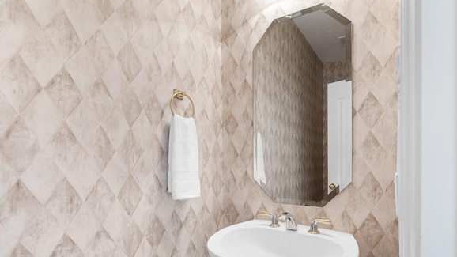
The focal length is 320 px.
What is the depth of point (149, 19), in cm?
135.1
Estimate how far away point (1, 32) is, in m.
0.960
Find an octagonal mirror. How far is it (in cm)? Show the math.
Location: (304, 107)
Endpoints: (299, 203), (307, 9)
Size in the image = √((307 - 299)² + (203 - 9)²) = 194 px
Physical size ≈ 90.7 cm
Depth = focal length · physical size / size in the image = 320 · 90.7 / 194 = 149.6 cm
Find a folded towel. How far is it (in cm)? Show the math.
Location: (183, 159)
Endpoints: (182, 117), (183, 198)
Size in the image = √((183 - 182)² + (198 - 117)²) = 81 px
Physical size ≈ 35.9 cm
Depth = focal length · physical size / size in the image = 320 · 35.9 / 81 = 141.8 cm
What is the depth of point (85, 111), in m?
1.144
